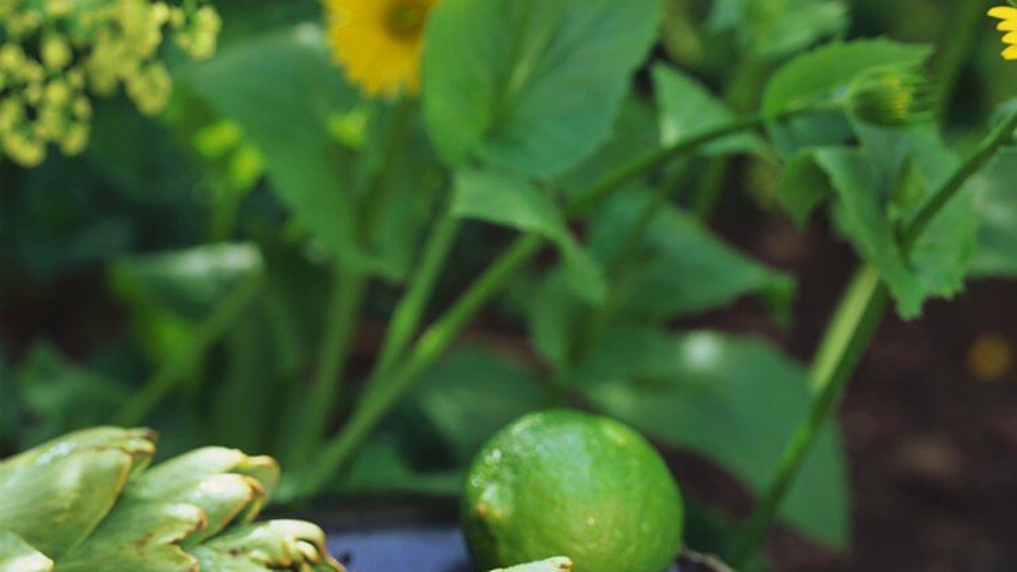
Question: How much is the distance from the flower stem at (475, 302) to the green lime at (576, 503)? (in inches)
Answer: Between the flower stem at (475, 302) and the green lime at (576, 503), the distance is 7.2 inches.

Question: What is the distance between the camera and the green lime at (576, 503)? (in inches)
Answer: The range from the camera to the green lime at (576, 503) is 29.5 inches.

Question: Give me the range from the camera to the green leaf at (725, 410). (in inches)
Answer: Along the camera's viewing axis, the green leaf at (725, 410) is 40.9 inches out.

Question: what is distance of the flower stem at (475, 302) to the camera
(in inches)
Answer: The distance from the camera to the flower stem at (475, 302) is 36.1 inches.

